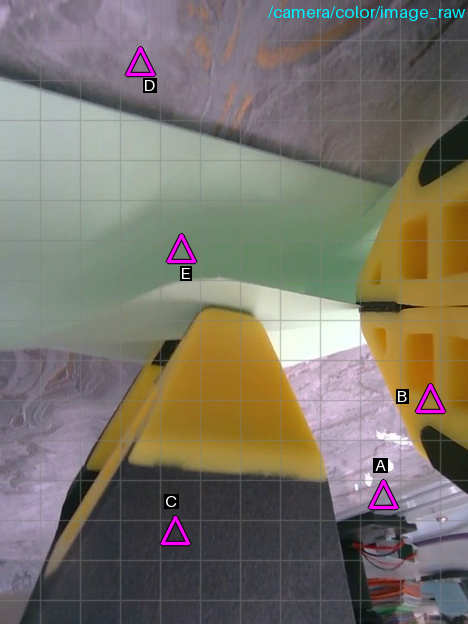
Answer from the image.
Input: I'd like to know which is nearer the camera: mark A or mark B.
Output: mark B
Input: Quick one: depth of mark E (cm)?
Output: 10.5
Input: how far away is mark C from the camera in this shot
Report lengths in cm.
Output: 6.1
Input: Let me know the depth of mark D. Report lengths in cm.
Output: 7.1
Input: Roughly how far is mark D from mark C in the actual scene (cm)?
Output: 8.4
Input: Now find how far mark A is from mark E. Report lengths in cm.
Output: 29.6
